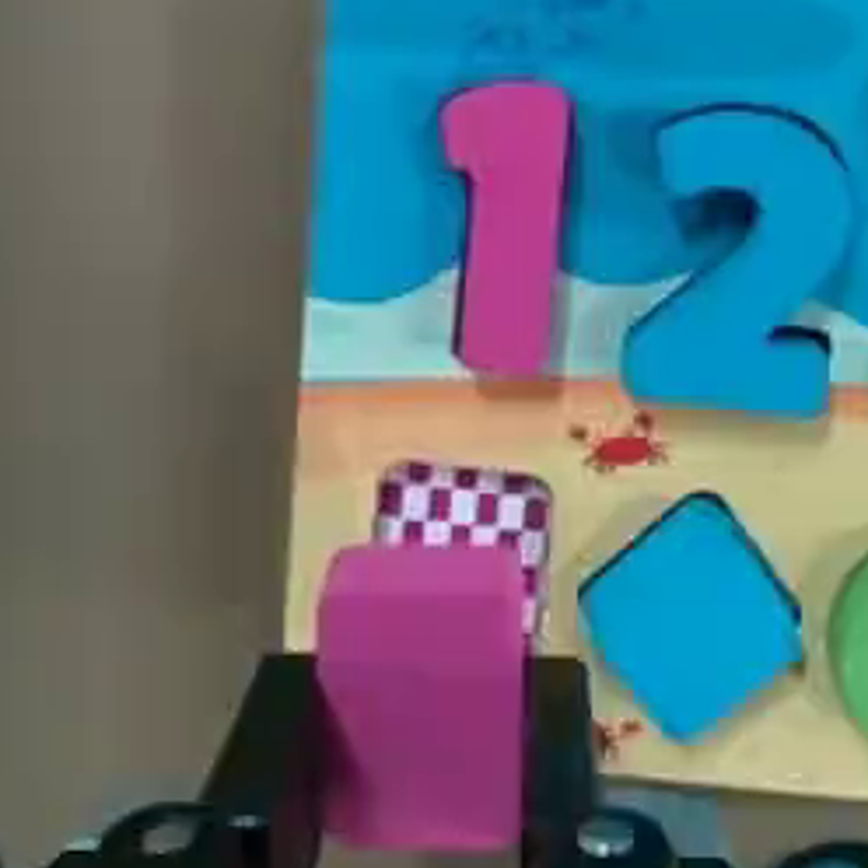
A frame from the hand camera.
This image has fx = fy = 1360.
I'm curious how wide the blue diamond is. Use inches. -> Close to 1.0 inches.
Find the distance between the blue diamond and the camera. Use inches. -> That's 7.0 inches.
